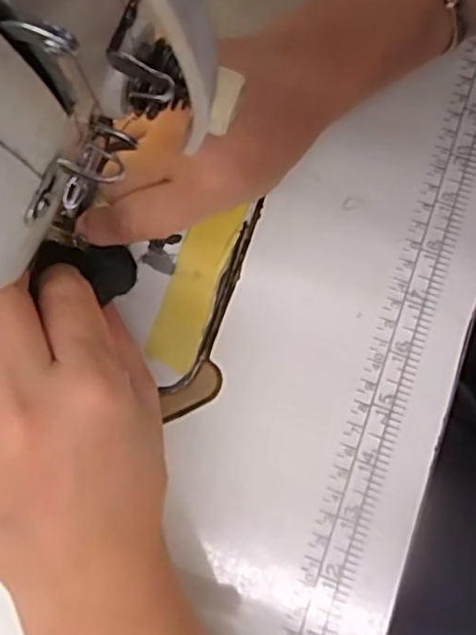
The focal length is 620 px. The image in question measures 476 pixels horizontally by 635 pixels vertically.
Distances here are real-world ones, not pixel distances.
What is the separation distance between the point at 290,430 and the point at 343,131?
14.7cm

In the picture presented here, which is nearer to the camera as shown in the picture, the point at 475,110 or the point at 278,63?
the point at 278,63

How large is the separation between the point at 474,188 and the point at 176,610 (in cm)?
22.7

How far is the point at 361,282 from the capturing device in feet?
0.99

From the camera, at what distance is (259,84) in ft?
0.80

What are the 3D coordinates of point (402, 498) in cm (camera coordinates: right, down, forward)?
(7.2, 7.6, 30.1)

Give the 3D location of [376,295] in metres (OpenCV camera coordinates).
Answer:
(0.066, -0.013, 0.303)

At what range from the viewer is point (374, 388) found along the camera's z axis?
302 mm

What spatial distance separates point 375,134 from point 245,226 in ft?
0.27

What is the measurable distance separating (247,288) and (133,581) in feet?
0.43

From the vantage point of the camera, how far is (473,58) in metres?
0.31

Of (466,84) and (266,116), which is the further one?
(466,84)

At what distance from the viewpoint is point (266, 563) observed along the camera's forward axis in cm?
29.9

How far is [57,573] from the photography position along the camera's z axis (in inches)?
8.81

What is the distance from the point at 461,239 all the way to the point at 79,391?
19.7 cm

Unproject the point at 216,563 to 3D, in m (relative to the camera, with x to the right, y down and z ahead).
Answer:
(-0.011, 0.105, 0.298)

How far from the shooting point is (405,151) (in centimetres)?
30.5

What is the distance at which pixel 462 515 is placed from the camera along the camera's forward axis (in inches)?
15.90

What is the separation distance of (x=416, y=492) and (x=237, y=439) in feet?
0.27

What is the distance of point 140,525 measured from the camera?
0.768ft

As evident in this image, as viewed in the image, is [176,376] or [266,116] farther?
[176,376]
